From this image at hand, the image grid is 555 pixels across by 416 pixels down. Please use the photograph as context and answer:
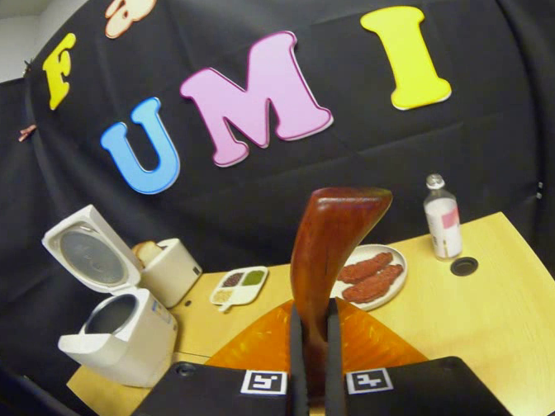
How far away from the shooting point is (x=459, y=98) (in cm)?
48.3

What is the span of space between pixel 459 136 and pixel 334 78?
36.1 centimetres

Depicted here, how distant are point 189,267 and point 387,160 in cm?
71.0

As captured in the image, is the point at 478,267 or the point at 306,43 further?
the point at 306,43

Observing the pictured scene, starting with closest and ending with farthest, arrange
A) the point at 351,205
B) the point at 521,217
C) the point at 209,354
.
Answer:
the point at 351,205, the point at 209,354, the point at 521,217

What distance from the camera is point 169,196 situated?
2.803ft

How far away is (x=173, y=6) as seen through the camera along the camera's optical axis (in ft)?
1.760

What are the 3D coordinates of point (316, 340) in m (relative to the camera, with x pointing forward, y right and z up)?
(0.114, 0.016, -0.074)

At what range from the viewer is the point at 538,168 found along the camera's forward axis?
1.608ft

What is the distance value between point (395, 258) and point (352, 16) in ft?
2.141

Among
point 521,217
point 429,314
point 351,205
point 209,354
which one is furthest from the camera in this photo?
point 521,217

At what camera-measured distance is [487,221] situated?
1.512 ft

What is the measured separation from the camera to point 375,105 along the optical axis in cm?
55.3

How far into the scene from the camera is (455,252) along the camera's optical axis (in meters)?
0.425

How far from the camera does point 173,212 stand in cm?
88.4

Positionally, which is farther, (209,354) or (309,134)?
(309,134)

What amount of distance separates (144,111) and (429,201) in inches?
33.17

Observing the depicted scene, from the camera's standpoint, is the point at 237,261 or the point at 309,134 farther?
the point at 237,261

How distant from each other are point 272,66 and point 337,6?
24.6cm

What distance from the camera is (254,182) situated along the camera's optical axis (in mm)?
742

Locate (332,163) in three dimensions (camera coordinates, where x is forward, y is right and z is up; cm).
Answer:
(65.5, 13.9, 12.7)

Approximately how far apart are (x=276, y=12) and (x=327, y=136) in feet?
1.314

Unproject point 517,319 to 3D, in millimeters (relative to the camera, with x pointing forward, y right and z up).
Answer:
(237, 338, -205)
